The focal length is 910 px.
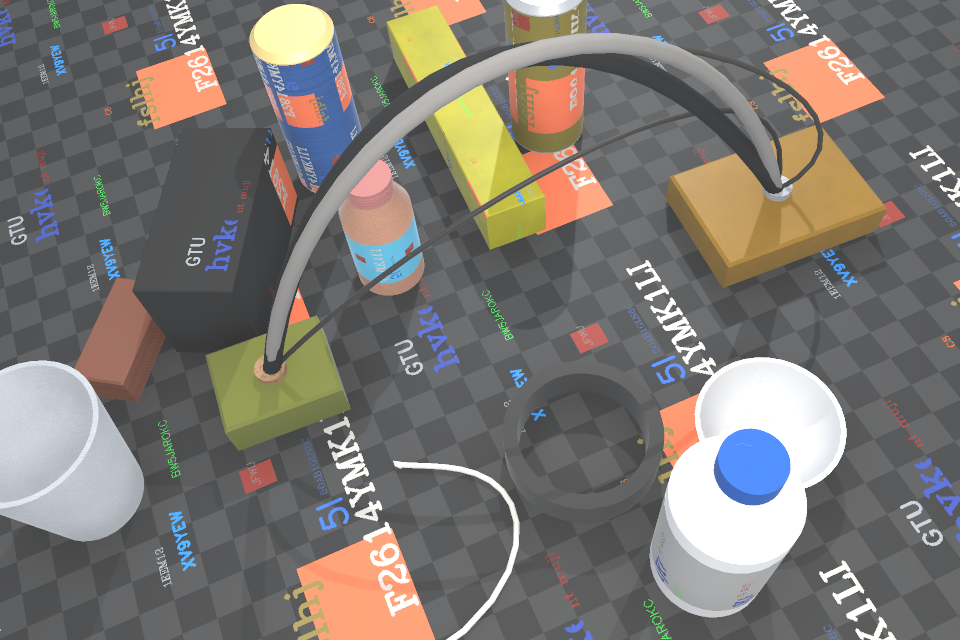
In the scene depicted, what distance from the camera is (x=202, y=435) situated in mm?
573

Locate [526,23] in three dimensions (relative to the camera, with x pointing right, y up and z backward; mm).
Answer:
(29, 184, -567)

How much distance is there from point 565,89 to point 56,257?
38.0cm

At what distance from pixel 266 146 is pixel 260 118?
0.425ft

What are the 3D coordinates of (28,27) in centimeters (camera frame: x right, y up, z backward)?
(-38.9, 25.2, -78.7)

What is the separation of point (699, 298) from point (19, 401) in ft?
1.366

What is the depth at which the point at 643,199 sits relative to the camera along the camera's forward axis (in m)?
0.643

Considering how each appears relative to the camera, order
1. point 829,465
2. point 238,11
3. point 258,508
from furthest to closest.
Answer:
point 238,11 > point 258,508 > point 829,465

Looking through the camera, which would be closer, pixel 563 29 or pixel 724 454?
pixel 724 454

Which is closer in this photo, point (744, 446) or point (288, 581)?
point (744, 446)

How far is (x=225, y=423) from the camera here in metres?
0.542

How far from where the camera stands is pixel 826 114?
2.201 ft

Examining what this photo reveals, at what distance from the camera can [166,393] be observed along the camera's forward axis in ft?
1.939

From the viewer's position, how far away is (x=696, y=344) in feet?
1.906

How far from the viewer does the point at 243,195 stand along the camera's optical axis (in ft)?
1.877

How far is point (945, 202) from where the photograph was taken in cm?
62.3

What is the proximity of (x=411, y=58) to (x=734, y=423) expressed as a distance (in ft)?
1.157
